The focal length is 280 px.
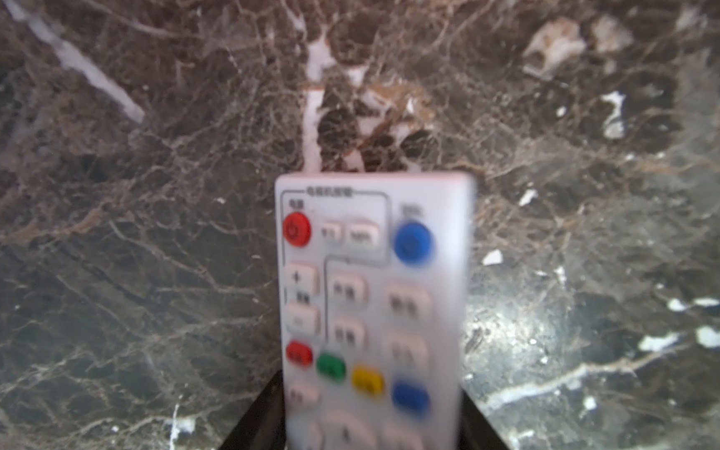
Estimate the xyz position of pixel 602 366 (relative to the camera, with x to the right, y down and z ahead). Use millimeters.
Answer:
(80, 44, 93)

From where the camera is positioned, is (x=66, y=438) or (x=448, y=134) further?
(x=66, y=438)

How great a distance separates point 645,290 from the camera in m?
0.089

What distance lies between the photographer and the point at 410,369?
0.065 metres

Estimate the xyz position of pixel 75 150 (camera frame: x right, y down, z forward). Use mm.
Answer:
(-91, -22, 89)

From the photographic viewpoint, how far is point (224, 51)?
8.2cm

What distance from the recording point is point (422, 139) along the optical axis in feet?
0.276

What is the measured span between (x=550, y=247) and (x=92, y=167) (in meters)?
0.148

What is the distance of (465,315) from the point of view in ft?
0.303

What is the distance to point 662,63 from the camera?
0.078 metres

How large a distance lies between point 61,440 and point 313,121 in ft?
0.489

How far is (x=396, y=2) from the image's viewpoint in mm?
78

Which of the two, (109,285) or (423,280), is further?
(109,285)

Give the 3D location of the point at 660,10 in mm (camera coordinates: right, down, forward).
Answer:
(82, -55, 76)

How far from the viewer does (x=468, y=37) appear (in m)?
0.079

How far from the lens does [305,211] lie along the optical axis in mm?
70

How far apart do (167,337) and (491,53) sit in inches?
5.32

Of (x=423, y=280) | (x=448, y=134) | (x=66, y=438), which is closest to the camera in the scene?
(x=423, y=280)

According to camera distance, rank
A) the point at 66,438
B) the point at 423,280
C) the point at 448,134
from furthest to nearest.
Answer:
the point at 66,438 > the point at 448,134 > the point at 423,280

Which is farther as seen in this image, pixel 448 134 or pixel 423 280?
pixel 448 134

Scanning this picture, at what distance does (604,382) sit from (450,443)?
6.7 cm

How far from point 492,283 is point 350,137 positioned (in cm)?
6.3

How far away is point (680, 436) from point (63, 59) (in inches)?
9.09
